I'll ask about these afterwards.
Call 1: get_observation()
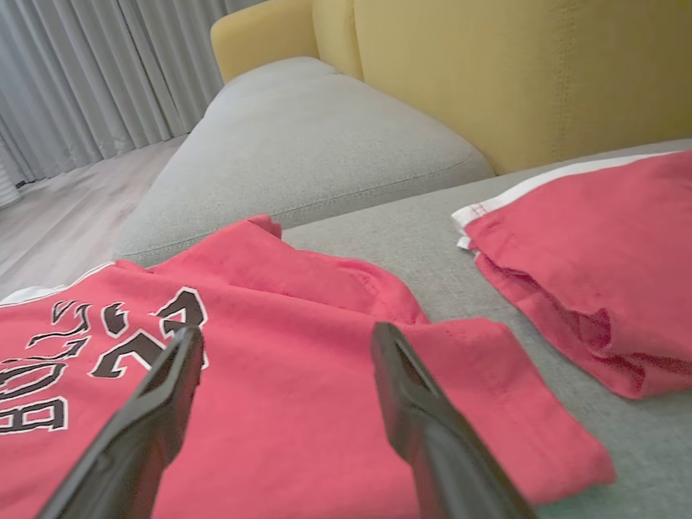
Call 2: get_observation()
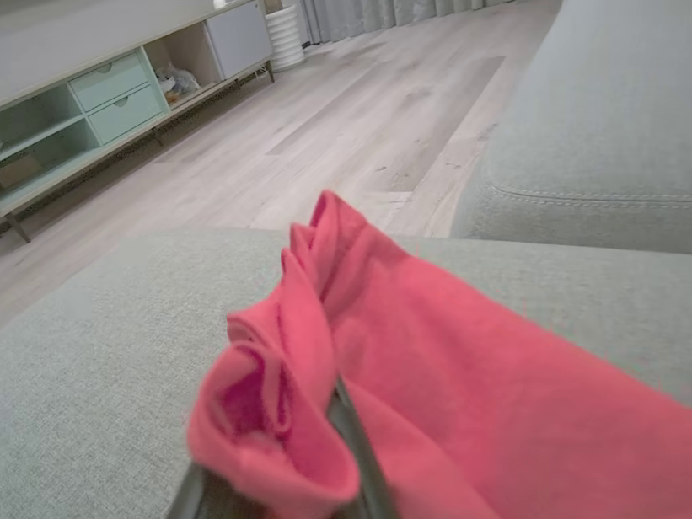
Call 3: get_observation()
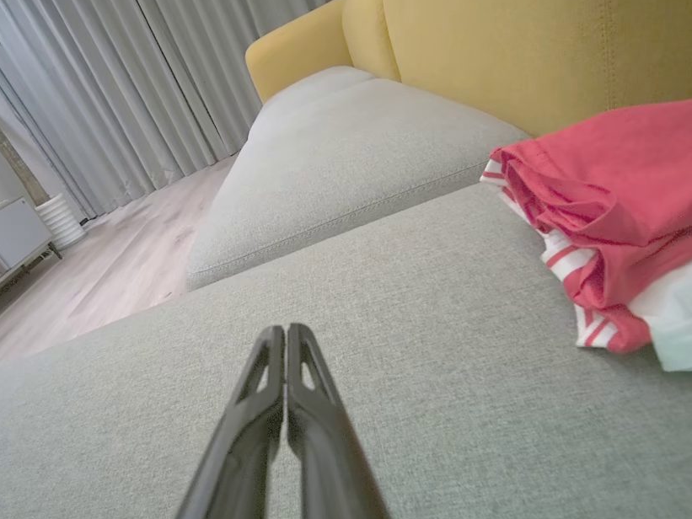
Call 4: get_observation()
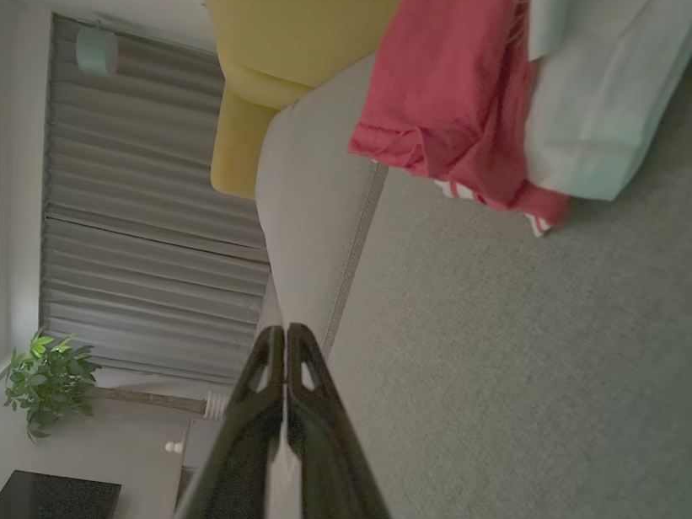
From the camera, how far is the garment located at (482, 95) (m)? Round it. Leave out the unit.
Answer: 0.17
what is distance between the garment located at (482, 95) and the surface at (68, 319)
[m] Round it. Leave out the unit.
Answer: 4.38
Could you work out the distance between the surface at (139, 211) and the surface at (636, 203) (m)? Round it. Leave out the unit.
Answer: 3.88
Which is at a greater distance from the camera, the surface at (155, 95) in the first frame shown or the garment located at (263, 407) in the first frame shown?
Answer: surface at (155, 95) in the first frame shown
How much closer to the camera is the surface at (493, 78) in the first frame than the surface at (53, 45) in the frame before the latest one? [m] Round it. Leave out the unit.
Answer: 2.53
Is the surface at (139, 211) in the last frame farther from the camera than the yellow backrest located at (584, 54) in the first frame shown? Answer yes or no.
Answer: Yes
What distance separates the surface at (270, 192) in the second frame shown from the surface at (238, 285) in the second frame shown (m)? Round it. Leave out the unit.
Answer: 1.14
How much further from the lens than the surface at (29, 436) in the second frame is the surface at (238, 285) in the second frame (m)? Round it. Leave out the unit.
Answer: 0.09
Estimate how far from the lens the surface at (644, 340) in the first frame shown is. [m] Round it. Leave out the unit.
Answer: 0.16
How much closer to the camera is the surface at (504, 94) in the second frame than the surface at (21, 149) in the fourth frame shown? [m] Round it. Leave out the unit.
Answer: 1.49
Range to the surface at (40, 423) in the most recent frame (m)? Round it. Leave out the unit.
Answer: 2.74
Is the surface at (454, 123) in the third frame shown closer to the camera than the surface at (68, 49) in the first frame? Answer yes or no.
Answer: Yes
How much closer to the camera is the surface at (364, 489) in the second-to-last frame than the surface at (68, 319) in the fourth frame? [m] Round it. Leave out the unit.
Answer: 3.52
